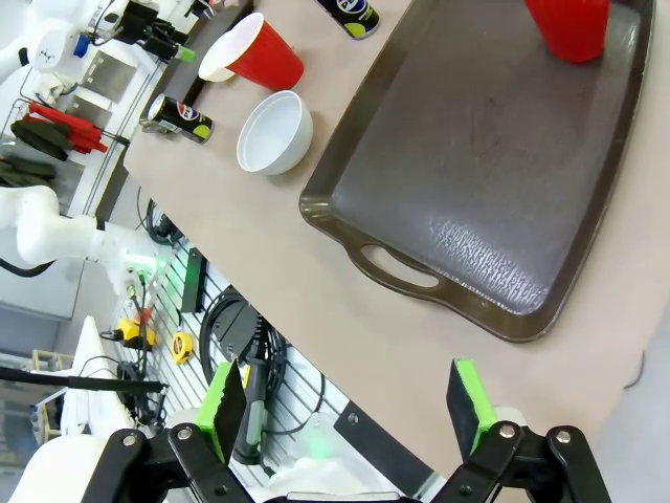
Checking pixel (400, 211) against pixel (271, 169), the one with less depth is pixel (400, 211).
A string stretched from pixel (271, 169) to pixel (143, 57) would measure 4.3 m.
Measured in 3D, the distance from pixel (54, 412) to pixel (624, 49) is 3.3 m.
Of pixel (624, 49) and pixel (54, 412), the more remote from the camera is pixel (54, 412).
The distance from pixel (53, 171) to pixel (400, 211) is 4.7 m.
